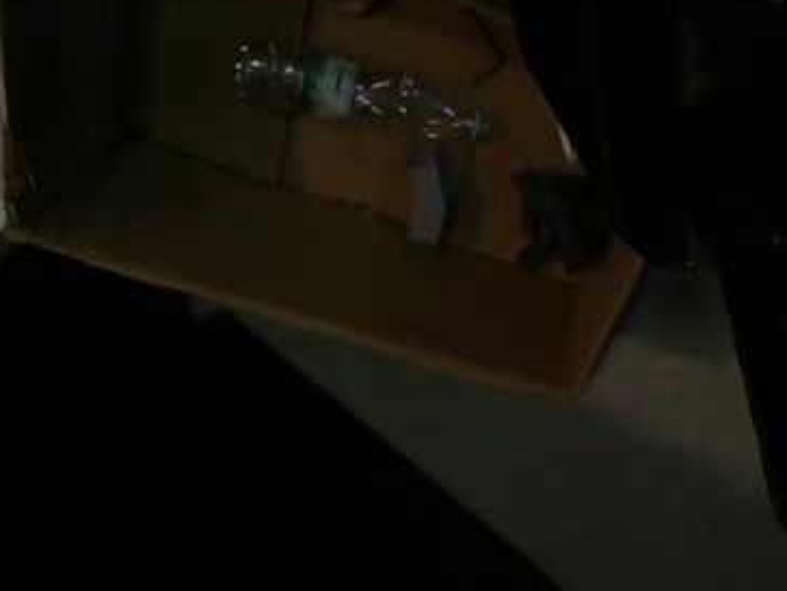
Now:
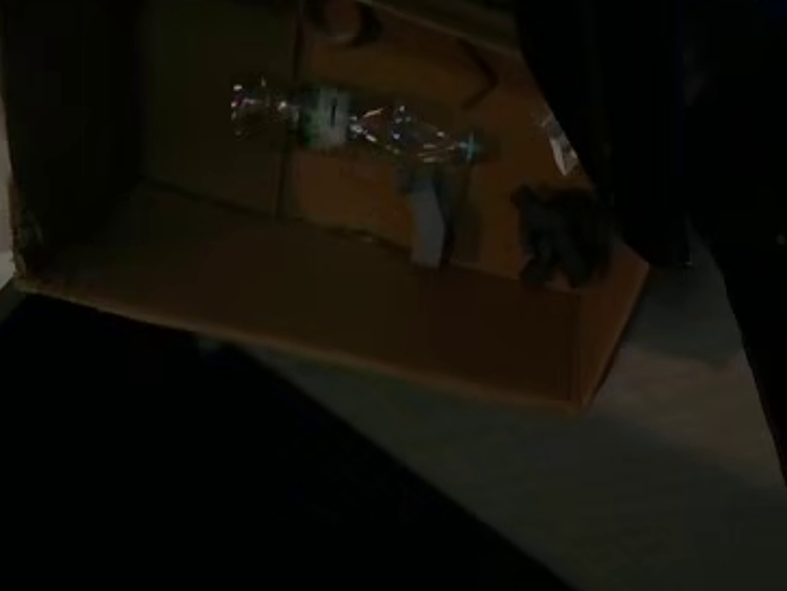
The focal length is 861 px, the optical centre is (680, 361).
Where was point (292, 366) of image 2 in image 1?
[285, 339]
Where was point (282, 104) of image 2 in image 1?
[288, 69]
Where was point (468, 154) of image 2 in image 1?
[473, 132]
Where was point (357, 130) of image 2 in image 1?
[363, 101]
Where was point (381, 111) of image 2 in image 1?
[389, 83]
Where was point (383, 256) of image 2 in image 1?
[382, 231]
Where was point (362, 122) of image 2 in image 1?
[368, 92]
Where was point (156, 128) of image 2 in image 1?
[161, 87]
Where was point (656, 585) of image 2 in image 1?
[639, 586]
